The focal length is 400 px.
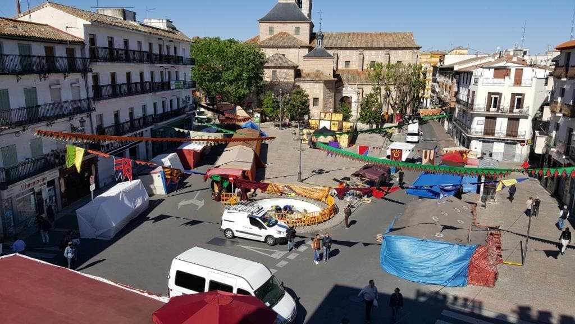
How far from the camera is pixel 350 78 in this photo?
67.0m

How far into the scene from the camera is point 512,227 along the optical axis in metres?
22.2

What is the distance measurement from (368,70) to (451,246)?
5639cm

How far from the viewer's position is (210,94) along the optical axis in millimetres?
58094

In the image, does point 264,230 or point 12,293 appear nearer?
point 12,293

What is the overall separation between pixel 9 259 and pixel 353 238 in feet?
47.2

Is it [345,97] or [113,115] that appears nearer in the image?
[113,115]

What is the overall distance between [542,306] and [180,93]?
37.1 m

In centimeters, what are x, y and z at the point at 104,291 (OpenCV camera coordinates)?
(-418, 296, 916)

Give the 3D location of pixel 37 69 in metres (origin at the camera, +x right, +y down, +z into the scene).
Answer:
(-13.47, -4.98, 21.61)

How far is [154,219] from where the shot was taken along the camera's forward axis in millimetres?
22141

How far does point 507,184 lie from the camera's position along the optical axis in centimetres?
1844

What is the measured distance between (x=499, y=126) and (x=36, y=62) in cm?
3785

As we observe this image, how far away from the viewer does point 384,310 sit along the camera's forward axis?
13859 mm

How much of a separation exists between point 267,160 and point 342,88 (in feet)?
101

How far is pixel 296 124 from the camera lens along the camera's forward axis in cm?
5431

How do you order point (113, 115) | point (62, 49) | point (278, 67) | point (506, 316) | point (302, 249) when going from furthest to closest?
point (278, 67) → point (113, 115) → point (62, 49) → point (302, 249) → point (506, 316)

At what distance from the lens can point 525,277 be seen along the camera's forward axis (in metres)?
16.2

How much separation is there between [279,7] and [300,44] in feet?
27.5

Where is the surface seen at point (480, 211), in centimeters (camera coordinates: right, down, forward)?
(1206, 311, 2503)

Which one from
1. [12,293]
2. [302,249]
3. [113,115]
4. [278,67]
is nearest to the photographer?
[12,293]

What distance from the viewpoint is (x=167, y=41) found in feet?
127

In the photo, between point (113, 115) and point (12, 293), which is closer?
point (12, 293)
